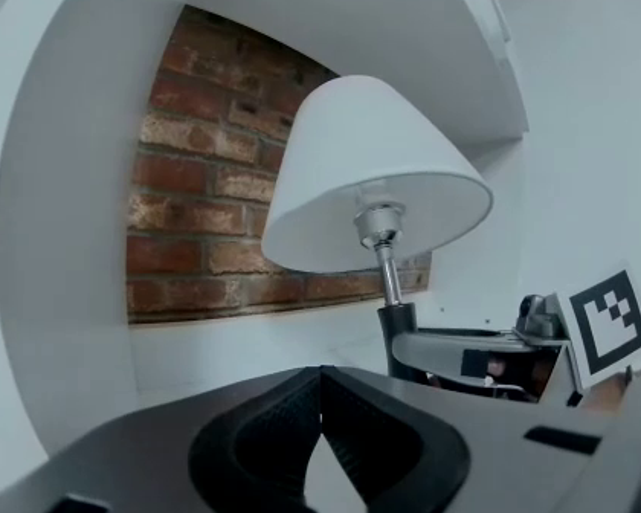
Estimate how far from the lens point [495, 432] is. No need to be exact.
46 mm.

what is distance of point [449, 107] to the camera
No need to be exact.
397 mm.

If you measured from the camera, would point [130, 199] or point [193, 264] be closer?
Point [130, 199].

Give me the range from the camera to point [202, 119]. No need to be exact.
284 mm.

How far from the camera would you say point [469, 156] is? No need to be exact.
539 mm.

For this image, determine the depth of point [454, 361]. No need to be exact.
143 mm.

